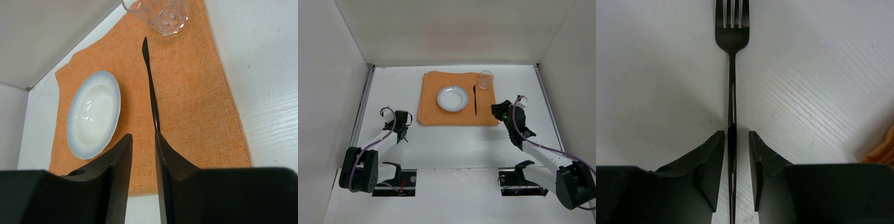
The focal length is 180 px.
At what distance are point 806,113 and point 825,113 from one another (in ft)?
0.056

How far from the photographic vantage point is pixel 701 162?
3.19 inches

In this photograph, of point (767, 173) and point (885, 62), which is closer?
point (767, 173)

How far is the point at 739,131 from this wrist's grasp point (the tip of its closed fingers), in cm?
0.4

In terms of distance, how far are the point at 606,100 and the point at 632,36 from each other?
5.4 centimetres

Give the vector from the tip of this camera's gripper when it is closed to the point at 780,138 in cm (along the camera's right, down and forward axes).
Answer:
(3.5, 0.4, 0.7)

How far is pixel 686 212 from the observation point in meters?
0.061

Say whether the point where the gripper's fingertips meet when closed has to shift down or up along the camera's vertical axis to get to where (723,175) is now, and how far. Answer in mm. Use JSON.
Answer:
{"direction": "down", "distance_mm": 35}

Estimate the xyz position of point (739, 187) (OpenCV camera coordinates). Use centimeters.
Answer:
(-0.5, 6.4, 15.8)

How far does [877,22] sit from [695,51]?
15.2 centimetres

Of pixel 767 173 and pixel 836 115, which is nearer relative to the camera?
pixel 767 173

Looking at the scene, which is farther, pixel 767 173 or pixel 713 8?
pixel 713 8

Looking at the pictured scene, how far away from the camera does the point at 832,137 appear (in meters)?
0.160

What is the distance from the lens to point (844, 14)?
0.148m

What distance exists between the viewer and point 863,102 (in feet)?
0.519

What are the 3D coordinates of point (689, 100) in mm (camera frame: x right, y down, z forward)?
(-46, -11, 147)

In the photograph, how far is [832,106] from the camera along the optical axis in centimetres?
15.7

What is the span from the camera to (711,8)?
0.458 feet

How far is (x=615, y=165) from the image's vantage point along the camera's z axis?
0.148m

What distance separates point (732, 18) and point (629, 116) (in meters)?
0.112

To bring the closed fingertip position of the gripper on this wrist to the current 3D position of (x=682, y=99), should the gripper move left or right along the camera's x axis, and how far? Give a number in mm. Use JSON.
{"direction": "left", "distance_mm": 46}

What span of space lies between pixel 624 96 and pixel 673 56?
5.0 centimetres

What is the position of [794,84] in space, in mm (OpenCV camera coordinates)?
(40, -25, 152)

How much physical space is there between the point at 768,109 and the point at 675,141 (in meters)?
0.082

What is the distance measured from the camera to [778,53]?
0.148 m
